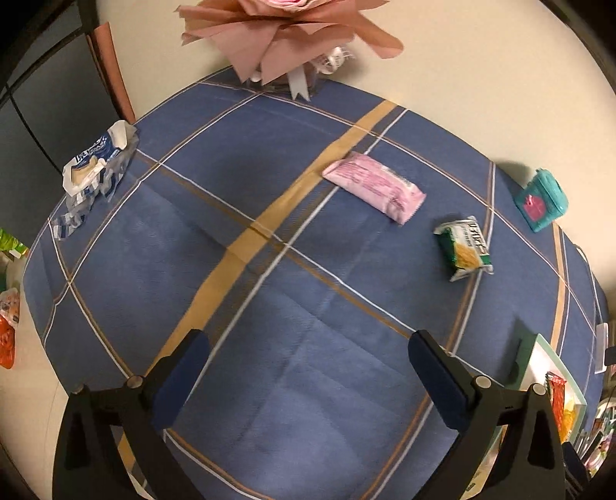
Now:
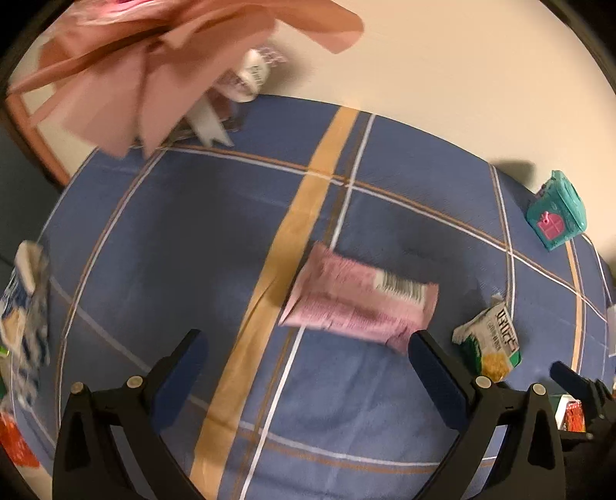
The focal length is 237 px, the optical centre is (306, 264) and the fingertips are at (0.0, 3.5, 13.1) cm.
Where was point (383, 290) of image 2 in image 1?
[387, 172]
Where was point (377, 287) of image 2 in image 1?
[383, 169]
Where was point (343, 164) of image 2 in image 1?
[378, 127]
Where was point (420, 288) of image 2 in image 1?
[411, 182]
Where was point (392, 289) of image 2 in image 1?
[392, 174]
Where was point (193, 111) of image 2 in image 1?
[293, 72]
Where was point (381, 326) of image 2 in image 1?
[383, 192]
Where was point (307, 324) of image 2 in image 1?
[339, 178]
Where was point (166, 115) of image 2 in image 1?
[280, 66]
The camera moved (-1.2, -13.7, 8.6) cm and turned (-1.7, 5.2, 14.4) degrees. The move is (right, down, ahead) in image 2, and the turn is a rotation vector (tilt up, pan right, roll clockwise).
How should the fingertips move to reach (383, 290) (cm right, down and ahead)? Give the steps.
Same point in image 1: (387, 172)
Lens distortion: too large to triangulate
Depth by eye: about 14.4 cm
Right of the camera: about 4.9 cm
Down from the camera: about 1.6 cm
From the fingertips = (right, down, depth) - fingertips = (4.9, 1.6, 14.4) - (0.0, 3.5, 13.1) = (4.9, -1.9, 1.3) cm
Would the fingertips close on that exact spot? no
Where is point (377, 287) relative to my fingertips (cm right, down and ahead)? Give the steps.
Same point in image 1: (383, 169)
Lens distortion: too large to triangulate
Depth by eye: about 14.5 cm
Right of the camera: about 4.5 cm
Down from the camera: about 1.4 cm
From the fingertips = (right, down, depth) - fingertips = (4.5, 1.4, 14.5) - (0.0, 3.5, 13.1) = (4.5, -2.1, 1.4) cm
Would the fingertips close on that exact spot? no
